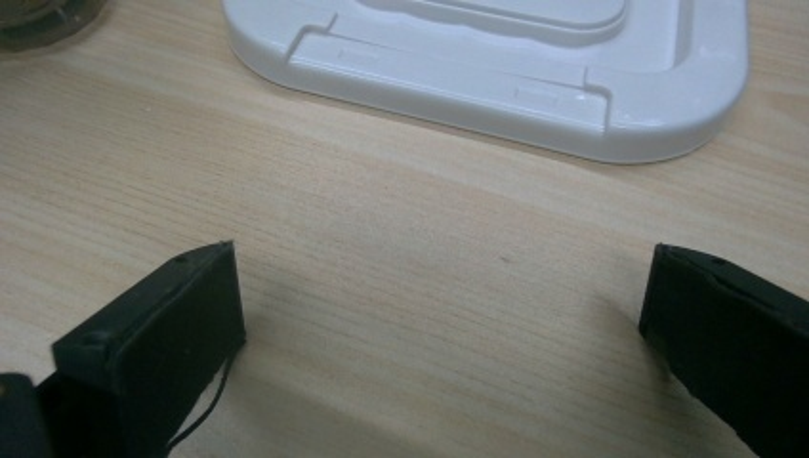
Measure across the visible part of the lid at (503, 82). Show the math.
Actual size: about 13.9 cm
Edges: (271, 82), (745, 82)
Size in the image = 745 - 271 = 474 px
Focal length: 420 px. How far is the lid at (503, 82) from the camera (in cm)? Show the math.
Depth = focal length * actual size / size in the image = 420 * 13.9 / 474 = 12.3 cm
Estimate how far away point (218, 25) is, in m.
0.15
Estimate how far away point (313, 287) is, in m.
0.10
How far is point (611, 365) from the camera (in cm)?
9.3
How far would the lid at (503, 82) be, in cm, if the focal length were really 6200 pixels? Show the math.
Depth = focal length * actual size / size in the image = 6200 * 13.9 / 474 = 181.8 cm
